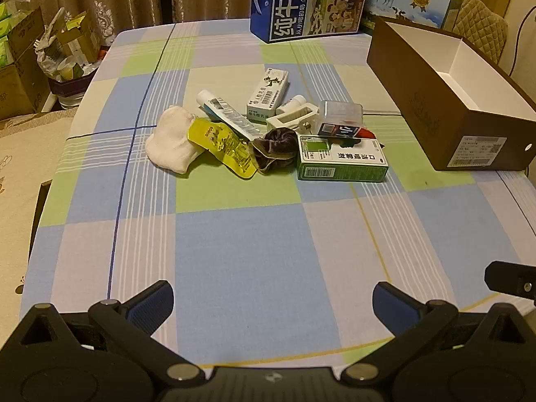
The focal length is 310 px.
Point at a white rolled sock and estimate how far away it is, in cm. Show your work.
Position in the image: (172, 145)
Edges: (161, 168), (193, 114)
Span in pixels = sqrt((193 - 161)**2 + (168 - 114)**2) = 63 px
True span ~ 7.9 cm
Distance from the camera = focal length * true span / span in pixels = 310 * 7.9 / 63 = 38.9 cm
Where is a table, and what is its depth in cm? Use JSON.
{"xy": [240, 245], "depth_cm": 32.0}
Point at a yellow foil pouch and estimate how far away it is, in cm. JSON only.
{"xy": [225, 147], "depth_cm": 38.7}
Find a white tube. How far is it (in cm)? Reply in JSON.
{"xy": [228, 114], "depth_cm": 42.7}
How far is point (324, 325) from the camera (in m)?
0.273
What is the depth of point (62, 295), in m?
0.262
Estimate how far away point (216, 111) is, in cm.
42.3
